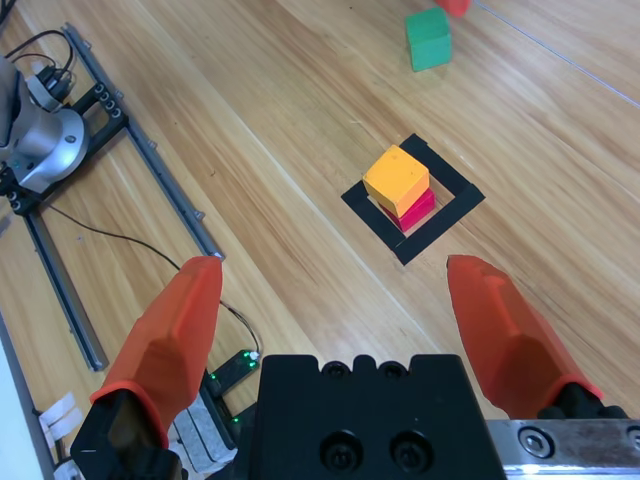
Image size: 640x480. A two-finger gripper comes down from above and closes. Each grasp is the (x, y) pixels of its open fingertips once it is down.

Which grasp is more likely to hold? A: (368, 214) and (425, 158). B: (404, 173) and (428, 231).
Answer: A

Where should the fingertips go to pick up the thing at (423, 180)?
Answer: [[360, 194], [436, 184]]

